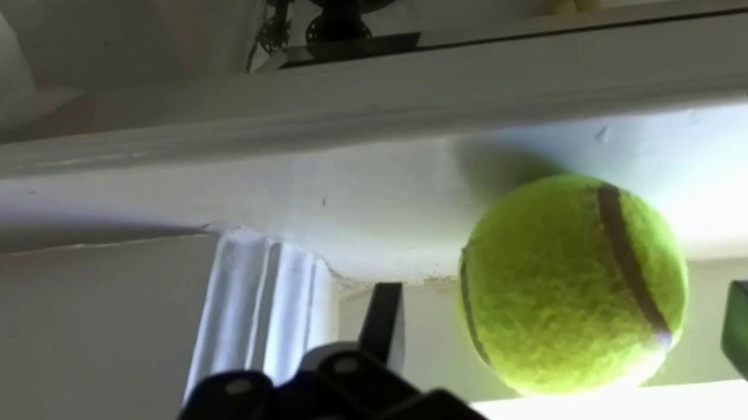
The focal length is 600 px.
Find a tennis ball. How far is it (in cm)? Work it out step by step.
Pixel: (573, 272)
Edge pixels: (460, 292), (685, 274)
Apparent size = sqrt((685 - 460)^2 + (292 - 274)^2) = 226 px
Real size: about 5.7 cm
Distance = focal length * real size / apparent size = 600 * 5.7 / 226 = 15.1 cm
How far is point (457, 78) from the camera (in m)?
0.190
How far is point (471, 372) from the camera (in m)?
0.211
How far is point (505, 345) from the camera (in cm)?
14.9
